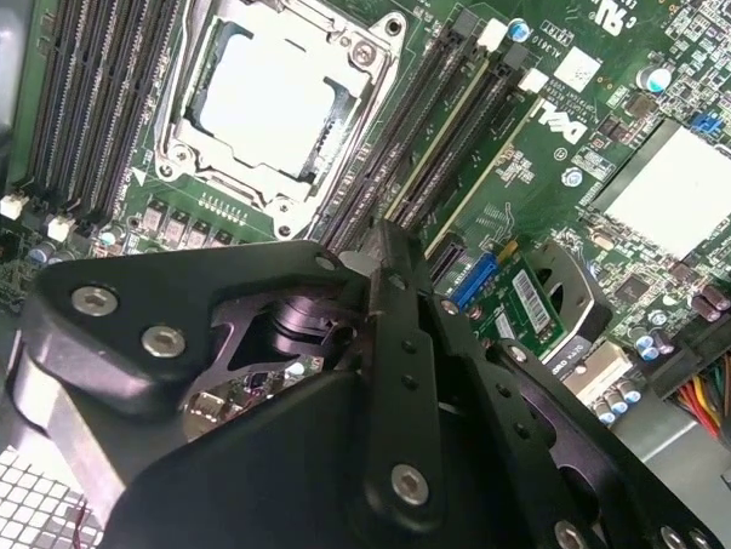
Input: I'd like the distance from the camera to point (43, 228). Reply in plain English.
Output: I'd say 20.2 cm.
Input: Range to point (262, 286)? Reply in plain English.
Output: Roughly 9.9 cm.
Input: From where this photo was taken, how far away is point (154, 346)? Reply in plain English.
Output: That's 7.1 cm.
Input: Is point (315, 93) nearer the camera than point (609, 461) is?
Output: No.
Input: Not the pixel distance, the real one: how far is point (609, 461) from point (43, 228)? Reply in plain English.
Output: ~22.3 cm
Input: Relative to the camera, is point (333, 106) nearer than point (287, 486)?
Output: No.
Input: Estimate how far point (154, 346) lies from point (287, 486) in the physical scene. Reply in plain English.
Output: Around 2.8 cm, point to point.
